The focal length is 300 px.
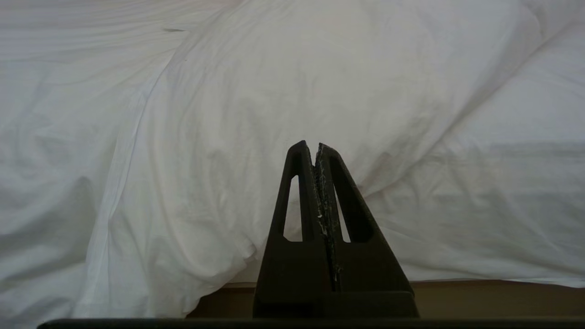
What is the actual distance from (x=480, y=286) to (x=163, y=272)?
40.9cm

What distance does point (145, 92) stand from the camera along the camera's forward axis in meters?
0.341

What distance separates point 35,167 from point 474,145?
0.488 metres

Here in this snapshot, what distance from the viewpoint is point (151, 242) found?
0.266m

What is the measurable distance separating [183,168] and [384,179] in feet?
0.679

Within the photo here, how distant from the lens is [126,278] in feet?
0.872

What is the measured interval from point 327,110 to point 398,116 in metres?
0.073

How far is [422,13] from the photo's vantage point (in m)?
0.357

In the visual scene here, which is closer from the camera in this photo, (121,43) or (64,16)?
(121,43)

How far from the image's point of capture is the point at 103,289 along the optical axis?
263mm

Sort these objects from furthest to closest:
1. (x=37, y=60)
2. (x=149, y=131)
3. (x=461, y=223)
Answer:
(x=37, y=60) → (x=461, y=223) → (x=149, y=131)

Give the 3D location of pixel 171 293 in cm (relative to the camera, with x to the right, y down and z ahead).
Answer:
(-11.8, 12.0, 27.9)

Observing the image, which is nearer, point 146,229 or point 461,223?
point 146,229

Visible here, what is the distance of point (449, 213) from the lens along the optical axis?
0.356 meters

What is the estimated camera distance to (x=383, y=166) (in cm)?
30.8

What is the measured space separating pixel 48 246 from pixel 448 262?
0.452m

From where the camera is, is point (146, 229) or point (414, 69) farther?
point (414, 69)

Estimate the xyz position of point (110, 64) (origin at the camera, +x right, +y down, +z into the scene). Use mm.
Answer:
(-264, -146, 418)

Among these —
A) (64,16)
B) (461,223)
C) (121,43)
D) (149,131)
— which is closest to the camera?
(149,131)

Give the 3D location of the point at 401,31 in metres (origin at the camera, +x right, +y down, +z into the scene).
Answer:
(0.124, -0.157, 0.342)

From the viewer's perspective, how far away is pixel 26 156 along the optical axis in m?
0.322

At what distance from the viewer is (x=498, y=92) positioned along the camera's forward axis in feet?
1.173

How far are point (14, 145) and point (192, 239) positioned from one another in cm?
24.6
